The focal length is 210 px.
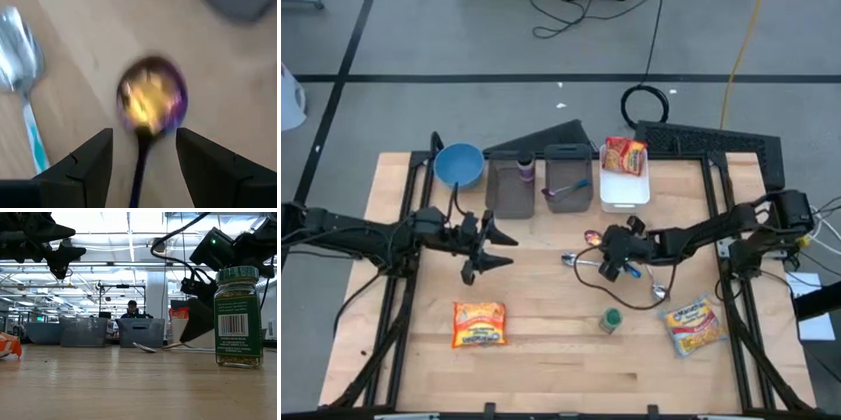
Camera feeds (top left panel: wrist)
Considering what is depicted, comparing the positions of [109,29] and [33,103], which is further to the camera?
[109,29]

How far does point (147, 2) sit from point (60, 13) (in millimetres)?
67

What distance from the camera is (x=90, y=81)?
0.137 meters

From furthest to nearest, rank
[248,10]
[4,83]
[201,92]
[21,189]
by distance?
1. [248,10]
2. [201,92]
3. [4,83]
4. [21,189]

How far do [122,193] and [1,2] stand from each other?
160mm

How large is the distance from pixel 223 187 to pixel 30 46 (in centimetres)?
12.5

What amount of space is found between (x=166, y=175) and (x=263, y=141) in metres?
0.066

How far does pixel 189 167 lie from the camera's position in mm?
91

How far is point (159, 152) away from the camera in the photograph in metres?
0.126

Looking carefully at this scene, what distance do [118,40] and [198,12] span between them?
0.068 metres

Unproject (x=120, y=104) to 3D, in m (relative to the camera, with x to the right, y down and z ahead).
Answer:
(-0.011, 0.001, 0.128)

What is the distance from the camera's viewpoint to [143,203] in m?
0.115

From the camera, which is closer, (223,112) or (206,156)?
(206,156)

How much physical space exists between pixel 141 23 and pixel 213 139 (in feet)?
0.313

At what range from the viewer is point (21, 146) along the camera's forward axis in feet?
0.384

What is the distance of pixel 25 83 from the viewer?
4.96 inches

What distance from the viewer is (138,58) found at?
14.7 cm

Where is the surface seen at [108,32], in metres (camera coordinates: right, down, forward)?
(-0.022, -0.052, 0.152)

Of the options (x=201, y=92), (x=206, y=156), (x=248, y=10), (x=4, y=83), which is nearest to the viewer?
(x=206, y=156)

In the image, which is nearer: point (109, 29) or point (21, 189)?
point (21, 189)

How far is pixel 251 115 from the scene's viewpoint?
0.468ft

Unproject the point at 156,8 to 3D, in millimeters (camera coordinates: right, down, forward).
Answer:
(14, -74, 165)

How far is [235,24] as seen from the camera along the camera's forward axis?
168mm
